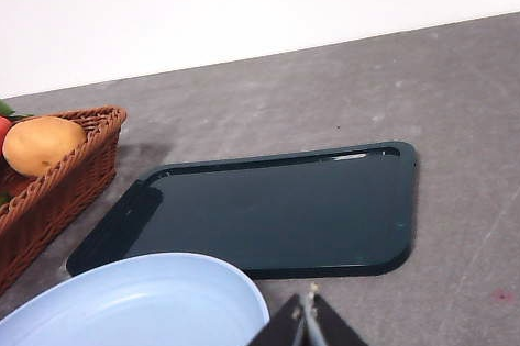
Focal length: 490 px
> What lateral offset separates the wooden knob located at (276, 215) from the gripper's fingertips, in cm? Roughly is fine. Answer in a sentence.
This photo doesn't show any wooden knob.
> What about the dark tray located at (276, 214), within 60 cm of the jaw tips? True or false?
true
